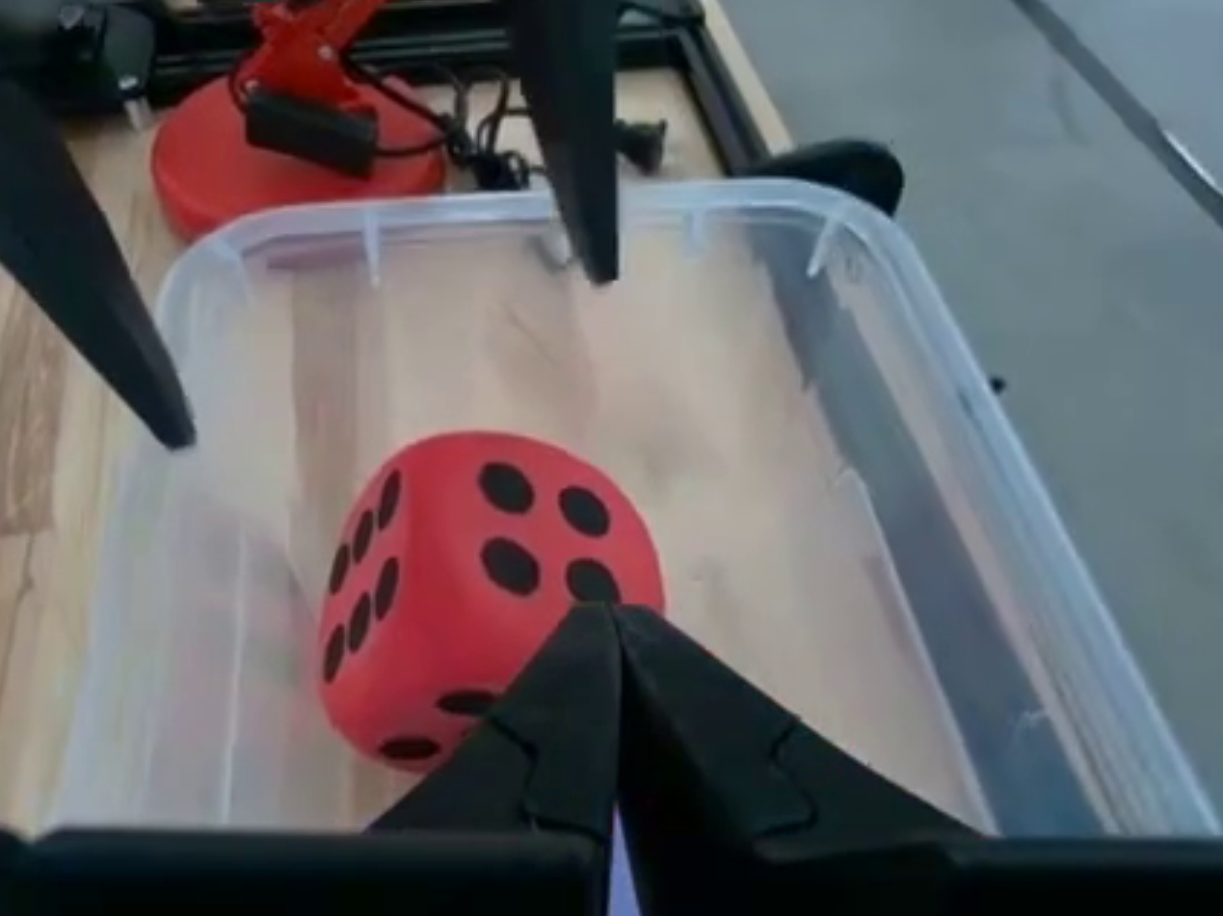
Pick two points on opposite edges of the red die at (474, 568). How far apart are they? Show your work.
True size ~ 10.1 cm
Endpoints: (321, 675), (606, 477)
Apparent size = sqrt((606 - 321)**2 + (675 - 477)**2) = 347 px
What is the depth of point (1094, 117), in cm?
200.6
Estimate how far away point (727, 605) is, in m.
0.346
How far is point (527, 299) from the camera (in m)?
0.442
